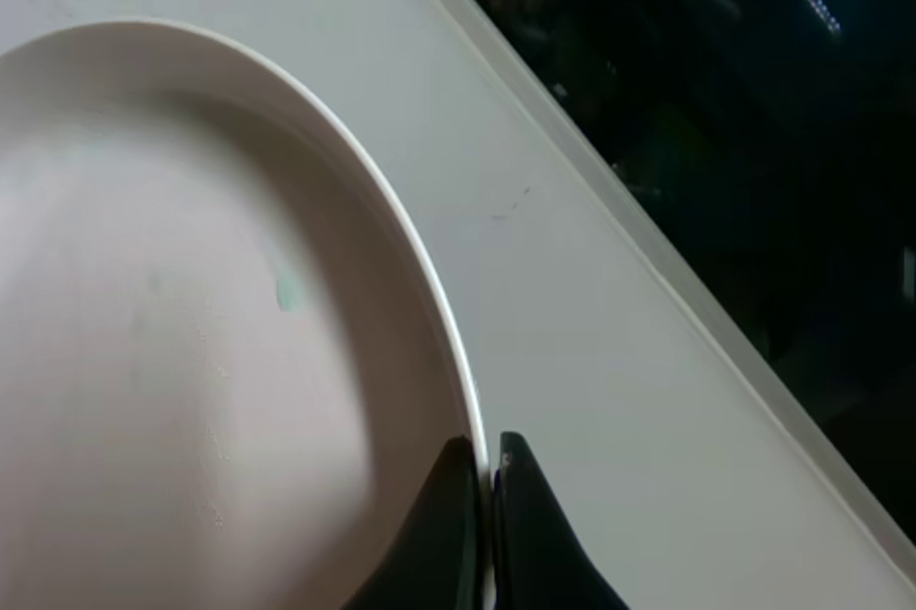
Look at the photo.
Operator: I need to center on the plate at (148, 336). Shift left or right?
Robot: Left.
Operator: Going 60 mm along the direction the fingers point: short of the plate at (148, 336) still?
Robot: No.
